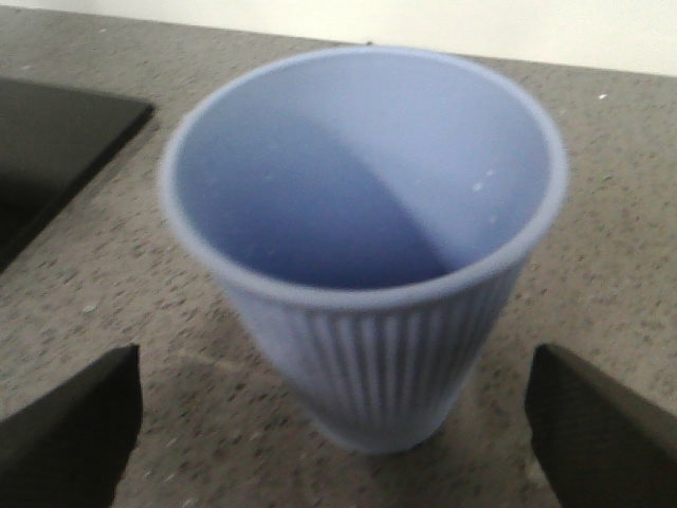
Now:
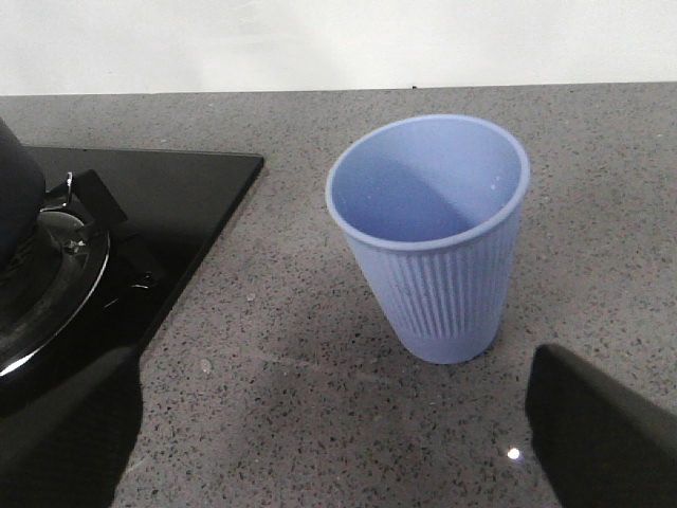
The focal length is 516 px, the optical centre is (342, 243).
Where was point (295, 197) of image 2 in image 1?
hidden
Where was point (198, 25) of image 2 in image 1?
out of view
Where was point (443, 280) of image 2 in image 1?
[379, 360]
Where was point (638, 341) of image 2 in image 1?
hidden
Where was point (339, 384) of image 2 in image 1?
[196, 470]
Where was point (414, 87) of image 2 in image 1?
[369, 42]
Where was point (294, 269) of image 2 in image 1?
[164, 270]
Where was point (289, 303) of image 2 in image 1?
[144, 323]
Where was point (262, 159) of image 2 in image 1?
[151, 107]
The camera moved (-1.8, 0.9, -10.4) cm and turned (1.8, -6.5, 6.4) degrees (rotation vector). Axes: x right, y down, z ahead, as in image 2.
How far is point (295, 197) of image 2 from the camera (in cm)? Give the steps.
Same point in image 1: hidden, so can't triangulate
Depth by eye ≈ 39.4 cm
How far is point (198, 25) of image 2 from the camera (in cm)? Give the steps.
Same point in image 1: out of view, so can't triangulate
Depth by eye ≈ 47.7 cm
